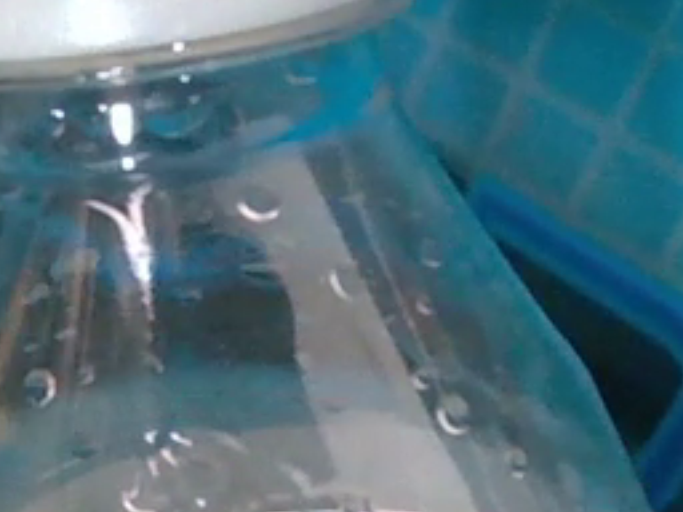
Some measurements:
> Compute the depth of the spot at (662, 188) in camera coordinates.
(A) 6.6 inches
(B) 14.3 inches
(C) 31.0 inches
(B)
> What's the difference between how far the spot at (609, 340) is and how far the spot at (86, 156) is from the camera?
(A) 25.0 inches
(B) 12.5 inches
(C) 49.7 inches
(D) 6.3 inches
(B)
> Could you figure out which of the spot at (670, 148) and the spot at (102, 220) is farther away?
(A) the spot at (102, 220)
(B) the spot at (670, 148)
(B)
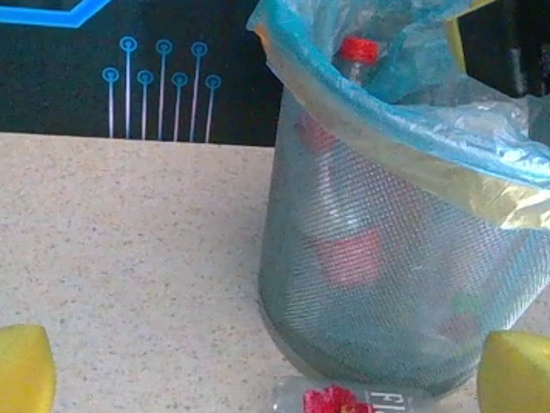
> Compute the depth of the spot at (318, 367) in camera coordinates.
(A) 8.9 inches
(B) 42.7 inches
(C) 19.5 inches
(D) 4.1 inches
(C)
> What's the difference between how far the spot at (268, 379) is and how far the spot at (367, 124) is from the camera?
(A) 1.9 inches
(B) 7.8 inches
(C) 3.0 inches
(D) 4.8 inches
(B)
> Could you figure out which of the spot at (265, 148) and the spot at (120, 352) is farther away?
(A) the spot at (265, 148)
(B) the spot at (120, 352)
(A)
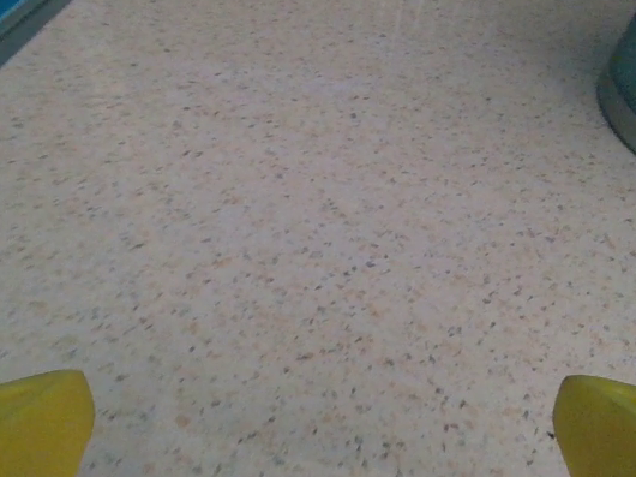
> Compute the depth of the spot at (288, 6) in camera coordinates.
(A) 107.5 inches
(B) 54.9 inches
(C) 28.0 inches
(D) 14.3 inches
(D)
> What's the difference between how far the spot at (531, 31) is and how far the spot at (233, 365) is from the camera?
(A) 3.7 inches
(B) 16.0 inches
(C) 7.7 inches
(C)
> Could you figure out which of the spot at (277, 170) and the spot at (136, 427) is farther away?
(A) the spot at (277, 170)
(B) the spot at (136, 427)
(A)
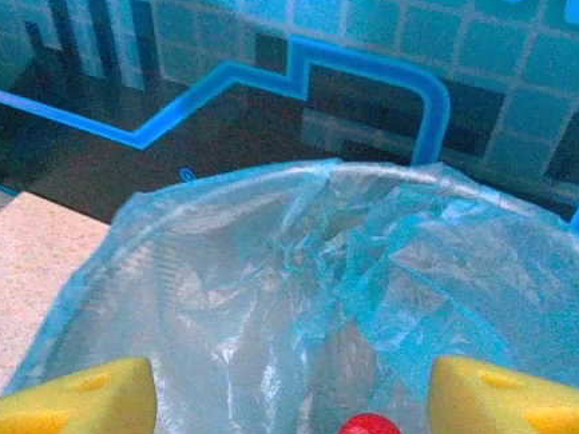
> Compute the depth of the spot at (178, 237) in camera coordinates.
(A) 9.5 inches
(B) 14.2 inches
(A)
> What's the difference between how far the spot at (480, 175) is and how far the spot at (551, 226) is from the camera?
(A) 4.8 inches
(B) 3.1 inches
(A)
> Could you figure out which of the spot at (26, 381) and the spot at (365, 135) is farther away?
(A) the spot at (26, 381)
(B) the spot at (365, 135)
(B)
